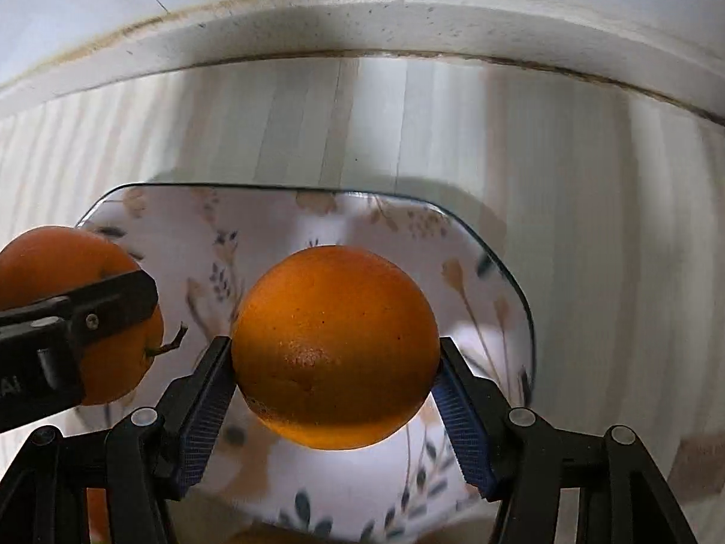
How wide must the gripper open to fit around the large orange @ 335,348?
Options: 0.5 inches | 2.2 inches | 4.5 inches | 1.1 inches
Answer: 2.2 inches
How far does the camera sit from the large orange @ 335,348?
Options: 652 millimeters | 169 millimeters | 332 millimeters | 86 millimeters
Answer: 86 millimeters
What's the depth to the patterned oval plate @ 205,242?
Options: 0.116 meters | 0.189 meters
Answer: 0.189 meters
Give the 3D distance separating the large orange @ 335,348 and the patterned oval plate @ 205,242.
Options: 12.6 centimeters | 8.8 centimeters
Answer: 12.6 centimeters
